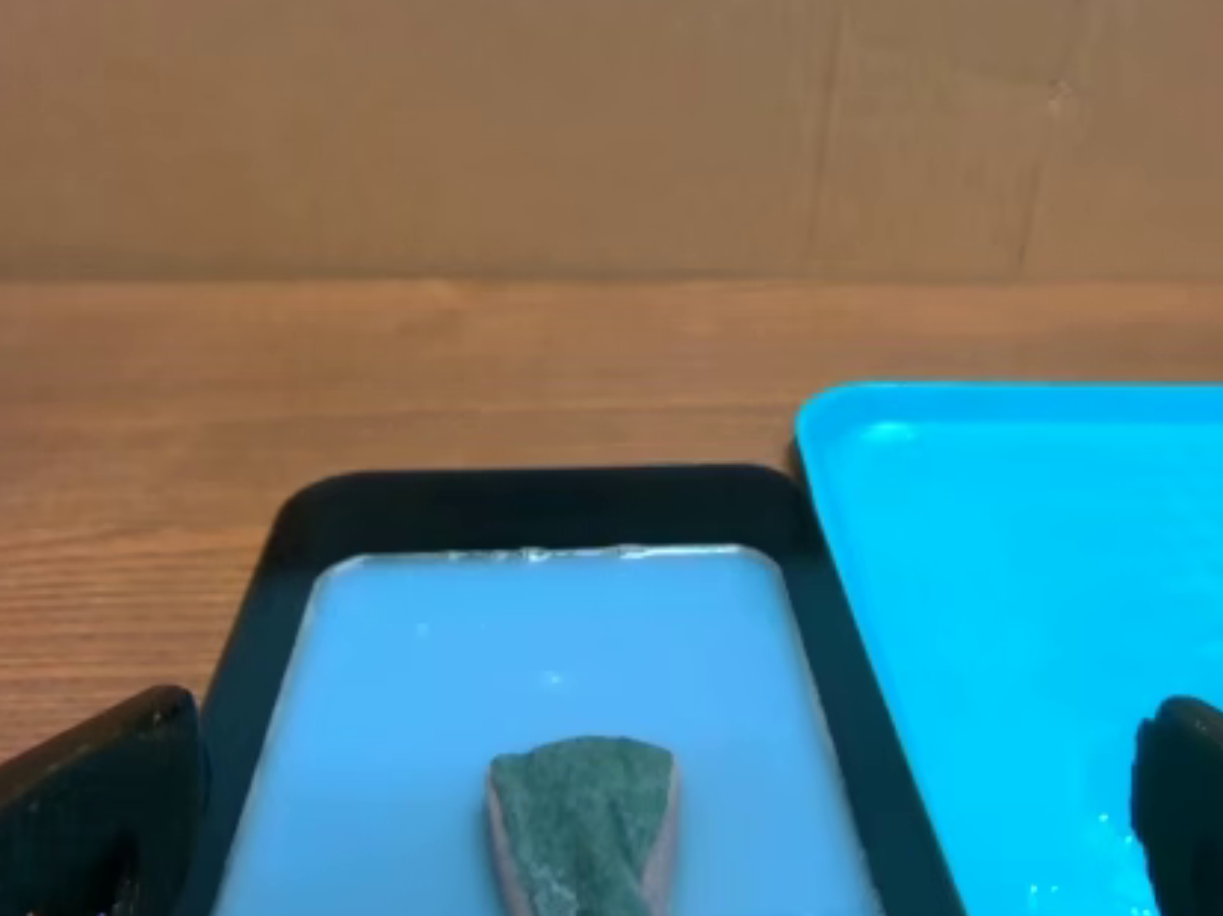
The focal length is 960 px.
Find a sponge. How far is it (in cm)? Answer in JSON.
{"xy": [583, 796], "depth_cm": 25.5}
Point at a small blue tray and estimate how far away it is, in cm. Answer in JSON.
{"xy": [1121, 548], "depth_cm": 39.2}
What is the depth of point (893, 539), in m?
0.392
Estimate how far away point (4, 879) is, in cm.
6.7
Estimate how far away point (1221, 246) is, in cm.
65.8
